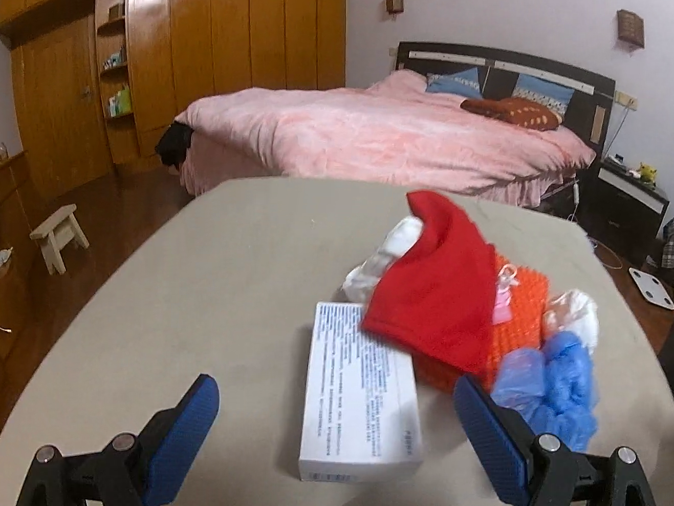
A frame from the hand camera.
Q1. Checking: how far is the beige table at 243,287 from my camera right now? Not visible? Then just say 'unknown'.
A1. 25.8 cm.

